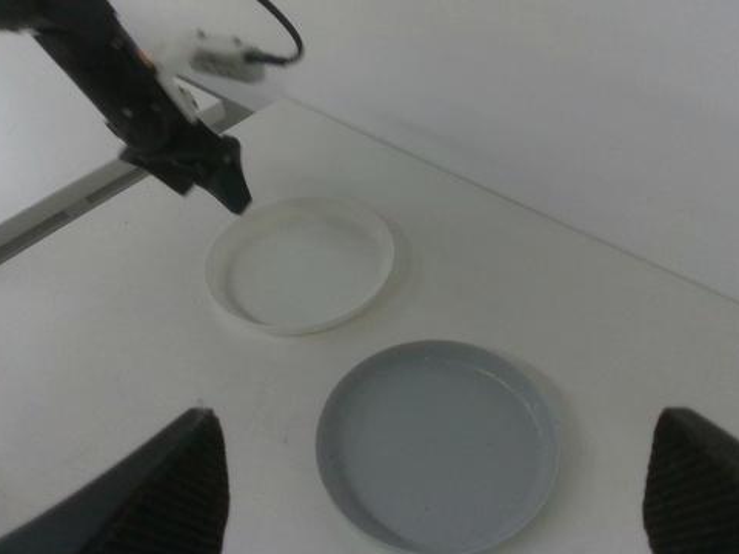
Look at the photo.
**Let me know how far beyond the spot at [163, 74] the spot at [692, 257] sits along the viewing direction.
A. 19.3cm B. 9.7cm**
B.

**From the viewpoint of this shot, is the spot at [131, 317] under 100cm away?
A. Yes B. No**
A.

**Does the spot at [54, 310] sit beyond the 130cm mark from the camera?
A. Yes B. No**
B.

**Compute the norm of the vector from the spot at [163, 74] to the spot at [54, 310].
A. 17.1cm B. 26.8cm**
B.

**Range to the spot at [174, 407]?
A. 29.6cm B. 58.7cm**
B.

